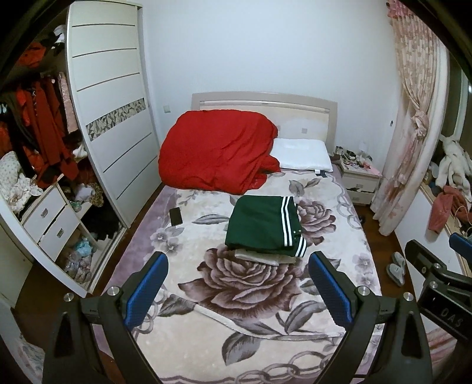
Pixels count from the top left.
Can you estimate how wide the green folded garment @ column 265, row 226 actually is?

30.3 cm

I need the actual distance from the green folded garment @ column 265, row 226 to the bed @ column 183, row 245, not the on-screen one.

41.3 cm

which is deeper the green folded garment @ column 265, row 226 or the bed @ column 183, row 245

the bed

